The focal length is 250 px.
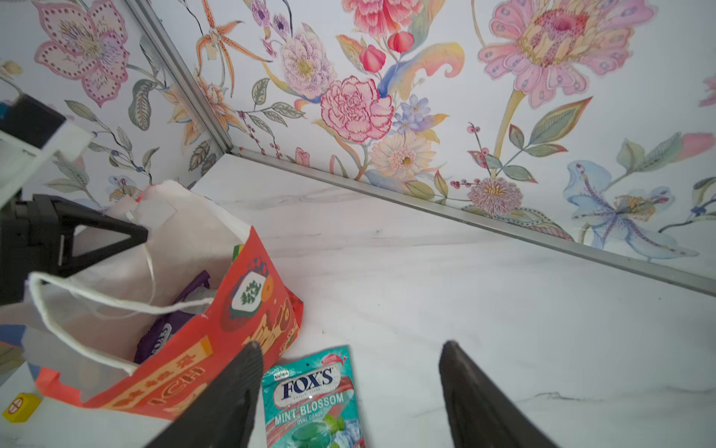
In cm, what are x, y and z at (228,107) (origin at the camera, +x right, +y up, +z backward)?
(-31.2, 25.7, -64.3)

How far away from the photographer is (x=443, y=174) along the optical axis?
497mm

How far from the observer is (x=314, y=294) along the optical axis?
45.5 cm

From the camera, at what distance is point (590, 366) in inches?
13.56

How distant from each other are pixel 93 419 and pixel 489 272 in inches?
26.60

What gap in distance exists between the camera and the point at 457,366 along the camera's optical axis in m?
0.081

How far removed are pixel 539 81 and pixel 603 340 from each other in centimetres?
35.2

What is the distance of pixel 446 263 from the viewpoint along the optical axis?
0.453 metres

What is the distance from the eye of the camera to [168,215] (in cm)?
30.4

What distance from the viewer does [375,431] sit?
0.338 m

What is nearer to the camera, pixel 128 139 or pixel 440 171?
pixel 440 171

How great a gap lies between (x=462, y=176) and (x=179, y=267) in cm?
49.5

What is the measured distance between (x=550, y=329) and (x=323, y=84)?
535 millimetres

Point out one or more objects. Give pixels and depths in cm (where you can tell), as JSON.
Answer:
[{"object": "small yellow cube", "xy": [21, 405]}, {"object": "purple packet", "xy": [186, 295], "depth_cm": 37.2}, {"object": "teal-pink snack", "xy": [310, 395], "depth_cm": 35.3}]

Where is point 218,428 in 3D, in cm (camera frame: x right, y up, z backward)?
(-3.5, -5.3, -6.7)

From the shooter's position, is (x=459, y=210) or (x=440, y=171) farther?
(x=459, y=210)

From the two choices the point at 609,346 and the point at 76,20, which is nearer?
the point at 609,346

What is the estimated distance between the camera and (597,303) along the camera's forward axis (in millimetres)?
385
